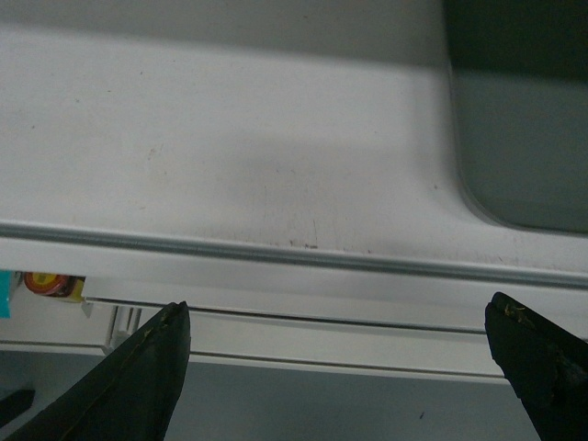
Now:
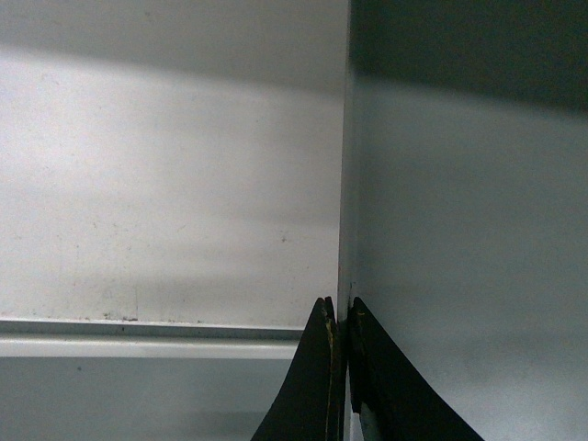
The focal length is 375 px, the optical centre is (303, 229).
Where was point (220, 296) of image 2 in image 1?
[384, 231]
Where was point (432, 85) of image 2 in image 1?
out of view
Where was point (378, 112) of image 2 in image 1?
out of view
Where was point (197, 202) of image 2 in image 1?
[359, 154]
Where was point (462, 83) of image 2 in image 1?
out of view
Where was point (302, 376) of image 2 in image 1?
on the gripper
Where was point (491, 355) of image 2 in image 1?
out of view
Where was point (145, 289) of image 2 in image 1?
[320, 224]
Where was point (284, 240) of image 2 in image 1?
[435, 187]
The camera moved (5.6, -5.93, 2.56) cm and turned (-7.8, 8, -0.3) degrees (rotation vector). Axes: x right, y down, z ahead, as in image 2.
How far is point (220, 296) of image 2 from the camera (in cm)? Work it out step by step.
Match in image 1: (384, 231)
Lens distortion: small
Corrected for the turn = (384, 231) rotated by (7.8, -8, 0.3) degrees = (331, 180)
Parallax in y = 180 - 296 = -116 px
Pixels from centre = 180 - 229 = -49 px
Depth = (focal length * move down - pixels from centre * move ahead) / parallax = (375 * (-5.93) - (-49) * 2.56) / (-116) = (-2223.75 - (-125.44)) / (-116) = -2098.31 / (-116) = 18.1 cm
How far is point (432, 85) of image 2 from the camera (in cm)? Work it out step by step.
Match in image 1: out of view, so can't triangulate
Estimated depth: about 11.9 cm
